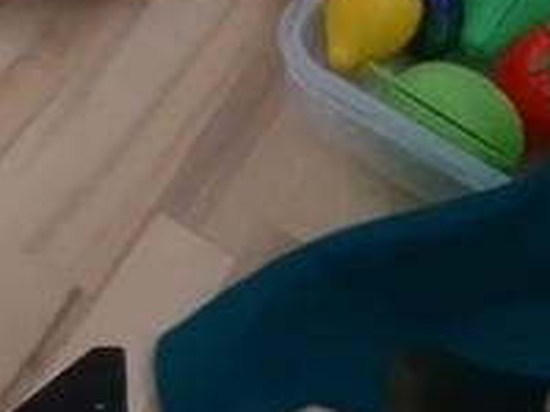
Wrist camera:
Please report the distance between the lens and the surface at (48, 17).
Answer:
Looks like 0.432 meters.
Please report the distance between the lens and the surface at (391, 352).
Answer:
Looks like 0.398 meters.
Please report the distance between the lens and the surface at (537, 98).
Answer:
Looks like 0.436 meters.
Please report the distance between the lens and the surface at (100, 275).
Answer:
Looks like 0.393 meters.
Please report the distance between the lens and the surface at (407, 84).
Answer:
Looks like 0.421 meters.
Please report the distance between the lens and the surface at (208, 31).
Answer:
Looks like 0.452 meters.
